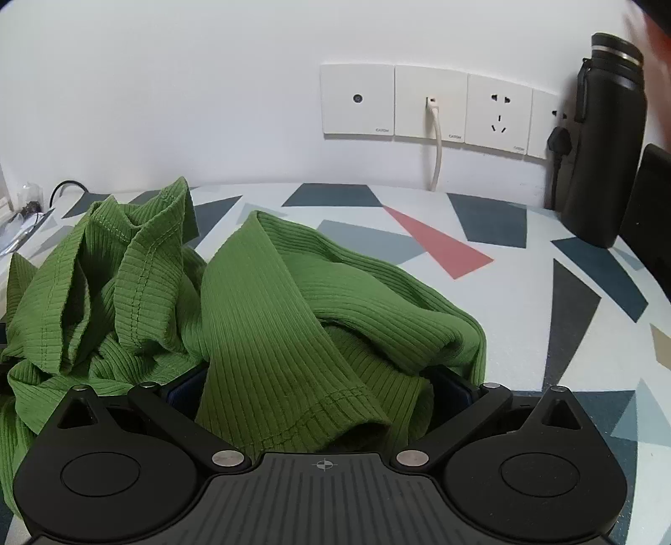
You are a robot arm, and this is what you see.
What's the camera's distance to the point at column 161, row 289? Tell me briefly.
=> About 111 mm.
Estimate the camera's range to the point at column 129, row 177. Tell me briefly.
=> Somewhere near 447 mm.
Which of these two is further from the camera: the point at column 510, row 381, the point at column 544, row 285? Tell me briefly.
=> The point at column 544, row 285, by depth.
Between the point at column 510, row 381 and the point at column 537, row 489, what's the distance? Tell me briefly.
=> About 130 mm.
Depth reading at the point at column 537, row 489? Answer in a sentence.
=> I'd say 39 mm.
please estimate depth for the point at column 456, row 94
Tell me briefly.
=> 290 mm, roughly.
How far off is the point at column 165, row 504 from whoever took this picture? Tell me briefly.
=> Around 40 mm.
